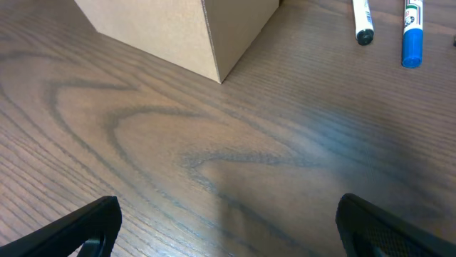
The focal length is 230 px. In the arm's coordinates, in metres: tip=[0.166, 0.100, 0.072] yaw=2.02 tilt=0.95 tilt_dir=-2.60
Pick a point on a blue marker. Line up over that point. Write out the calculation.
Blue marker: at (412, 43)
Going straight down, the gripper lands at: (240, 232)
Error right in the picture ≈ 0.168 m
Error up in the picture ≈ 0.162 m
Picture right, in the arm's axes = (cos(yaw), sin(yaw)) = (cos(2.02), sin(2.02)) = (-0.434, 0.901)
Picture up, in the arm's axes = (-sin(yaw), cos(yaw)) = (-0.901, -0.434)
Move = error right × picture right + error up × picture up = 0.168 × (-0.434, 0.901) + 0.162 × (-0.901, -0.434) = (-0.219, 0.081) m
Target = tip + move = (0.166, 0.100) + (-0.219, 0.081) = (-0.053, 0.181) m
Length of the move = √((-0.219)² + 0.081²) = 0.233 m
Lined up already (within 0.02 m)? 0.233 ≥ 0.02, so no
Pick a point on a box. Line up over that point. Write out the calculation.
Box: at (198, 33)
Going straight down, the gripper lands at: (240, 232)
Error right in the picture ≈ -0.027 m
Error up in the picture ≈ 0.145 m
Picture right, in the arm's axes = (cos(yaw), sin(yaw)) = (cos(2.02), sin(2.02)) = (-0.434, 0.901)
Picture up, in the arm's axes = (-sin(yaw), cos(yaw)) = (-0.901, -0.434)
Move = error right × picture right + error up × picture up = -0.027 × (-0.434, 0.901) + 0.145 × (-0.901, -0.434) = (-0.119, -0.087) m
Target = tip + move = (0.166, 0.100) + (-0.119, -0.087) = (0.047, 0.013) m
Length of the move = √((-0.119)² + (-0.087)²) = 0.147 m
Lined up already (within 0.02 m)? 0.147 ≥ 0.02, so no
